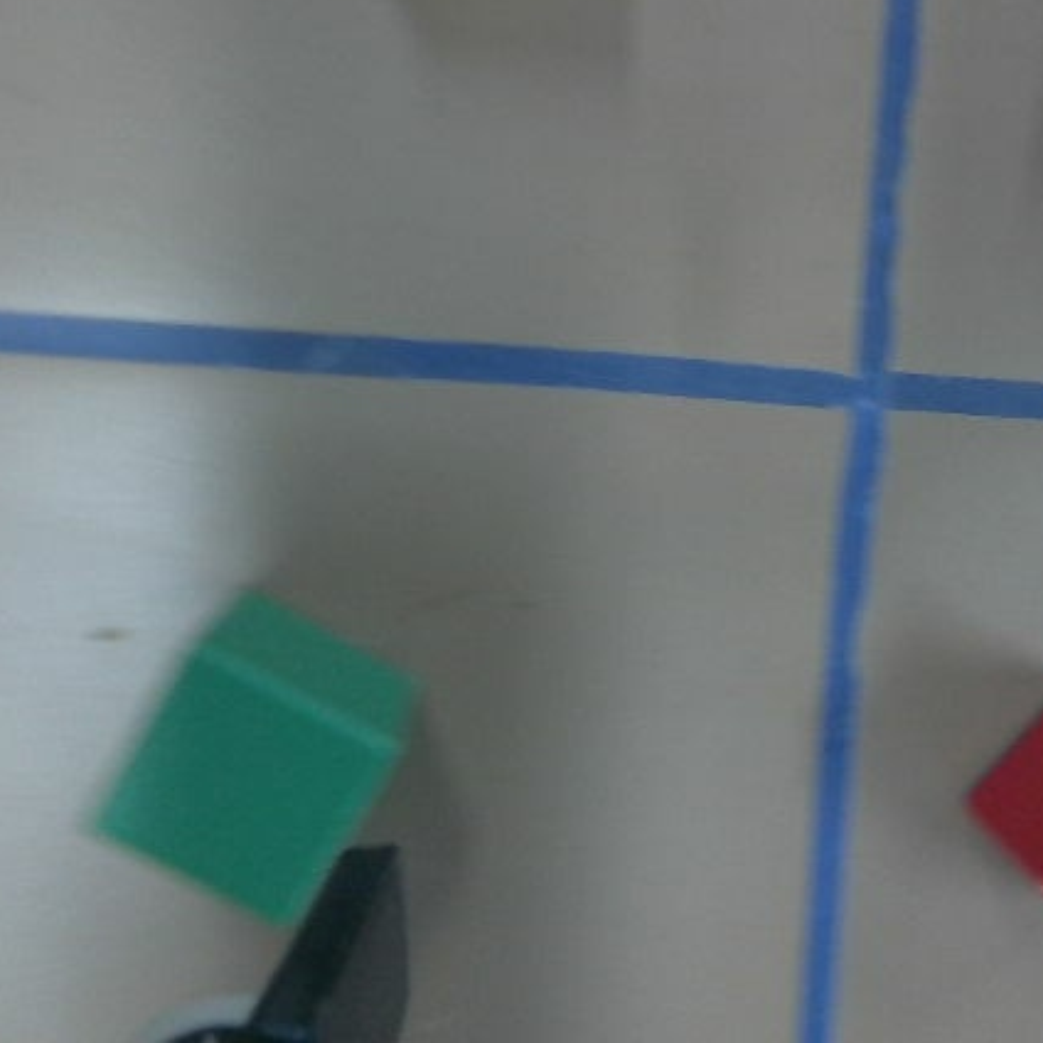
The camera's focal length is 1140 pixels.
### I'm about to grab the green block. How wide is it (centimetres)? Digits only.
4.9

### What's the camera depth reading for the green block (centimetres)? Digits only.
24.6

